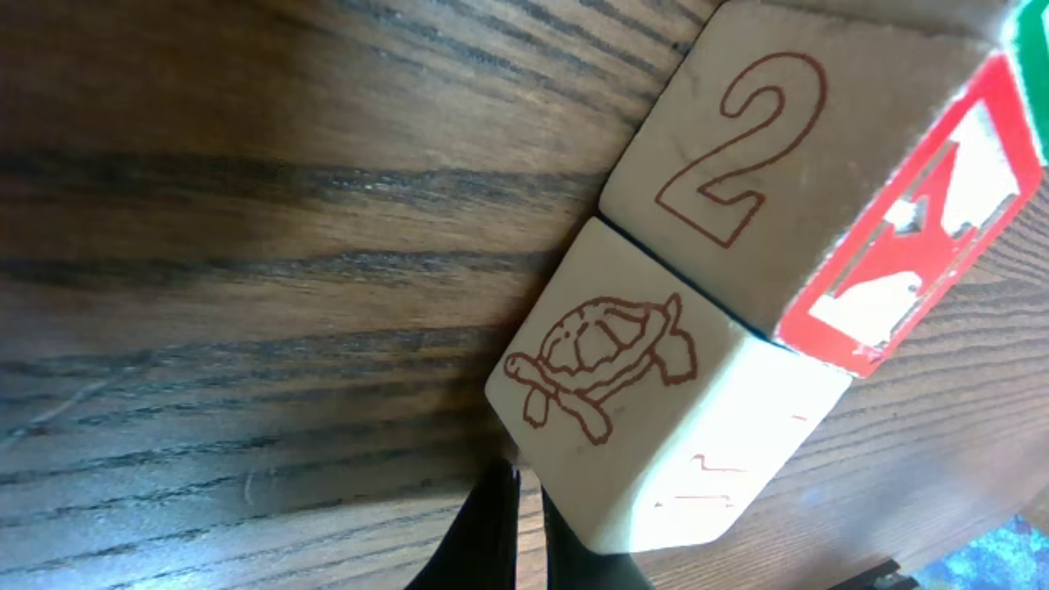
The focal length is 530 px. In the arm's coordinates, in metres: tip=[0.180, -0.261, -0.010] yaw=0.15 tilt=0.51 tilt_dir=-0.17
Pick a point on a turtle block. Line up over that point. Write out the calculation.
Turtle block: at (661, 408)
Going straight down, the gripper lands at: (513, 472)
Error right in the picture ≈ 0.005 m
Error up in the picture ≈ 0.039 m
Picture right, in the arm's axes = (cos(yaw), sin(yaw)) = (cos(0.15), sin(0.15)) = (0.989, 0.149)
Picture up, in the arm's axes = (-sin(yaw), cos(yaw)) = (-0.149, 0.989)
Move = error right × picture right + error up × picture up = 0.005 × (0.989, 0.149) + 0.039 × (-0.149, 0.989) = (-0.001, 0.039) m
New position = tip + move = (0.180, -0.261) + (-0.001, 0.039) = (0.179, -0.222) m
Length of the move = √((-0.001)² + 0.039²) = 0.039 m
Lined up before the move (within 0.02 m)? 0.039 ≥ 0.02, so no
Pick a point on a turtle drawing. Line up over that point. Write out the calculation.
Turtle drawing: at (617, 336)
Going straight down, the gripper lands at: (513, 472)
Error right in the picture ≈ 0.006 m
Error up in the picture ≈ 0.042 m
Picture right, in the arm's axes = (cos(yaw), sin(yaw)) = (cos(0.15), sin(0.15)) = (0.989, 0.149)
Picture up, in the arm's axes = (-sin(yaw), cos(yaw)) = (-0.149, 0.989)
Move = error right × picture right + error up × picture up = 0.006 × (0.989, 0.149) + 0.042 × (-0.149, 0.989) = (0.000, 0.042) m
New position = tip + move = (0.180, -0.261) + (0.000, 0.042) = (0.180, -0.219) m
Length of the move = √(0.000² + 0.042²) = 0.042 m
Lined up before the move (within 0.02 m)? 0.042 ≥ 0.02, so no
